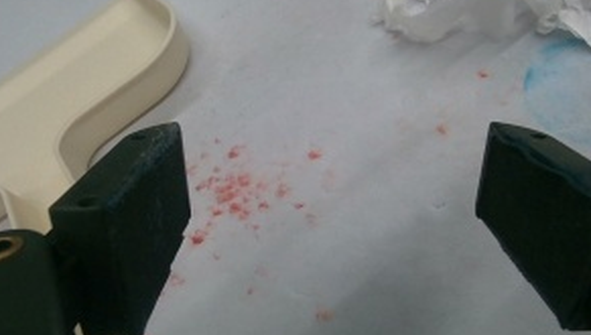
What's the depth to the point seen at (33,128) in millimeters?
=> The depth is 215 mm.
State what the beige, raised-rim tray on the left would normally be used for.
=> A tray like that is normally used for holding or carrying items.
Compute the norm of the vector from the point seen at (33,128) to point (334,319). In millimeters, please.
=> Somewhere around 174 mm.
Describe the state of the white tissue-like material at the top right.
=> Crumpled up
How far is point (323,82) away from point (494,63) in millimeters?
=> ~65 mm
What depth would a depth sensor at the camera report for point (494,63) in millimeters?
=> That's 163 mm.
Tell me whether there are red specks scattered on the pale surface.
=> Yes, red specks are scattered on the pale surface between the gripper's jaws.
